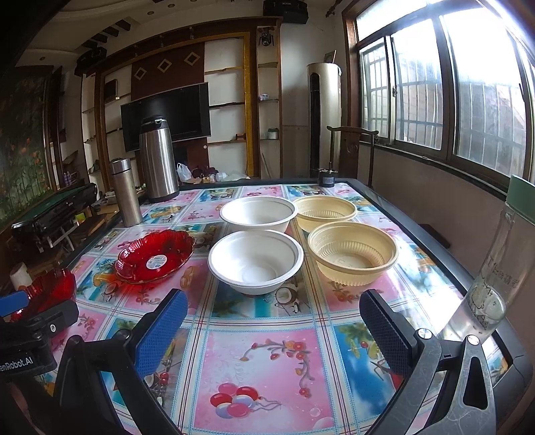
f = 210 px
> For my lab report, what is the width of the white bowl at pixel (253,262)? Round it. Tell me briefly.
Looks like 12 cm.
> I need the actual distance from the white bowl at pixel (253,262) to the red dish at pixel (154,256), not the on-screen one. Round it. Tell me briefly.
Straight line: 20 cm.
